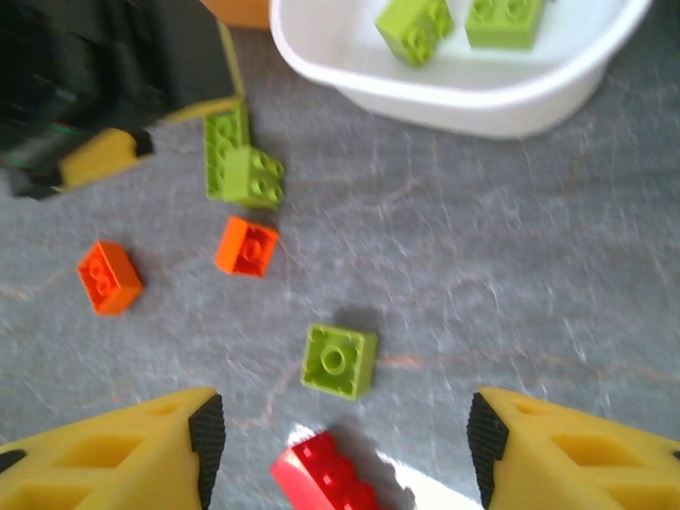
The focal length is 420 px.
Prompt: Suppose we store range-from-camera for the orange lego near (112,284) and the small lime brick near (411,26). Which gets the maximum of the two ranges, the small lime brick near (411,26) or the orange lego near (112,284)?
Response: The orange lego.

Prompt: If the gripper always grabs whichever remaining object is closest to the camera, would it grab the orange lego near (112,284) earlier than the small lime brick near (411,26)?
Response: No.

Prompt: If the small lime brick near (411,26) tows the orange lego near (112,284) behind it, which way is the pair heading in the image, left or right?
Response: Right.

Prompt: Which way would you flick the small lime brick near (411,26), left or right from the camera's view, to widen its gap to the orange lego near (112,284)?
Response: Right.

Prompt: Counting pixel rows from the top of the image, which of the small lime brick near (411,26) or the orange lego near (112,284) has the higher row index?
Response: The orange lego.

